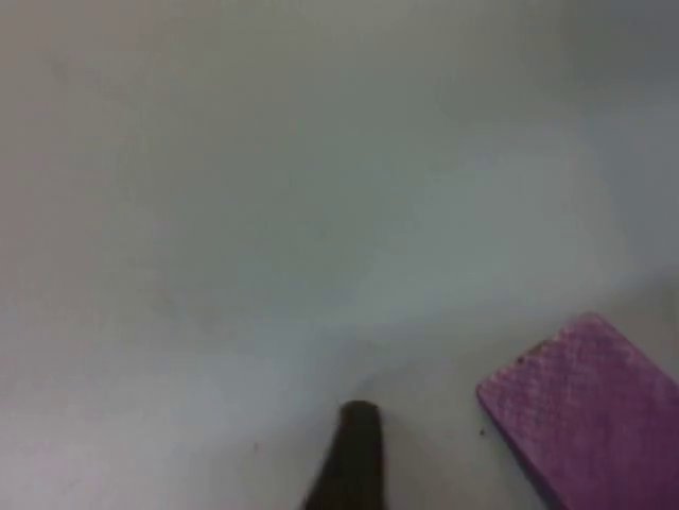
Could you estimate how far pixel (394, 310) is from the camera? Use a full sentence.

From the lens, pixel (394, 310) is about 0.130 meters away.

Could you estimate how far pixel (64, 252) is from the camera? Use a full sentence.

From the lens, pixel (64, 252) is about 0.123 meters away.

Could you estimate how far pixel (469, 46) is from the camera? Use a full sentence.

From the lens, pixel (469, 46) is about 0.133 meters away.

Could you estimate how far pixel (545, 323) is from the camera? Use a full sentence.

From the lens, pixel (545, 323) is about 0.134 meters away.

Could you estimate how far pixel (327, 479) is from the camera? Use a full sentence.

From the lens, pixel (327, 479) is about 0.087 meters away.

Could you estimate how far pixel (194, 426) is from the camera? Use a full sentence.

From the lens, pixel (194, 426) is about 0.126 meters away.

